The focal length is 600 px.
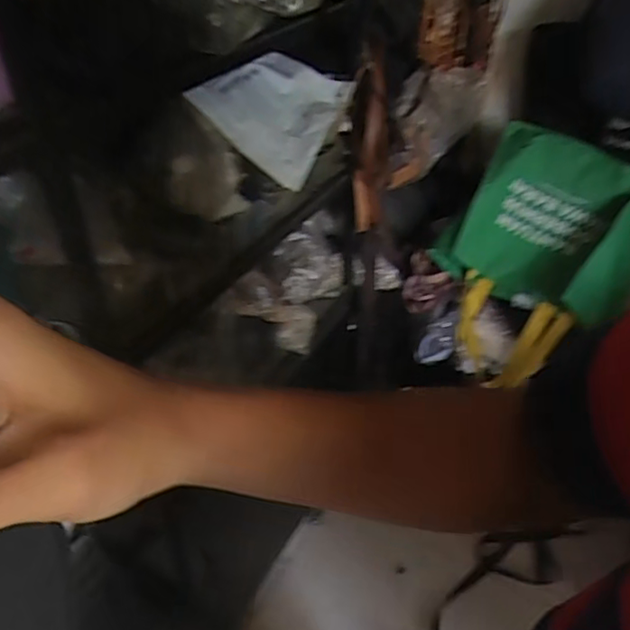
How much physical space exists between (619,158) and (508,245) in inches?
12.38

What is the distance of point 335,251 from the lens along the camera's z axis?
1146mm

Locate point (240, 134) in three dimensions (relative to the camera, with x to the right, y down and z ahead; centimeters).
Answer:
(-8.8, -21.4, 71.7)

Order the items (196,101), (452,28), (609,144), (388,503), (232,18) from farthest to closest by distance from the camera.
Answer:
(609,144)
(452,28)
(196,101)
(232,18)
(388,503)

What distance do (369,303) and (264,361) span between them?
46.4 cm

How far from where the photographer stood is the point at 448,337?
1.37 metres

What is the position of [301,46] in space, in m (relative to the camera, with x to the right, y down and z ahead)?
(-0.020, -0.378, 0.850)

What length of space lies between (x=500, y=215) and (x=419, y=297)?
0.864 ft

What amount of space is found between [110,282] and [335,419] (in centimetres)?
43.9

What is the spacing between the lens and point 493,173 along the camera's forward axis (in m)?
1.31

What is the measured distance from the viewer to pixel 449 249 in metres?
1.30

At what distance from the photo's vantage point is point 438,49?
1161mm

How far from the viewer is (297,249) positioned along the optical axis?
3.539 ft

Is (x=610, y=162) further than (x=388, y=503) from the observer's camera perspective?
Yes

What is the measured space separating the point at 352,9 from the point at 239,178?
288mm

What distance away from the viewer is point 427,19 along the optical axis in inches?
41.79

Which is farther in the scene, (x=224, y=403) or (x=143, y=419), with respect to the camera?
(x=224, y=403)

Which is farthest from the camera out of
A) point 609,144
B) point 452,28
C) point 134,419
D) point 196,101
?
point 609,144

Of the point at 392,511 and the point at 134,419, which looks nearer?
the point at 134,419

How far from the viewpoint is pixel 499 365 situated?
1371mm

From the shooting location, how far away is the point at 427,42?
1094mm

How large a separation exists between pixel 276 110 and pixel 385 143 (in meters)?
0.29

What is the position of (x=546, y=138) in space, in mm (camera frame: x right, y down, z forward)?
(504, -384, 1315)
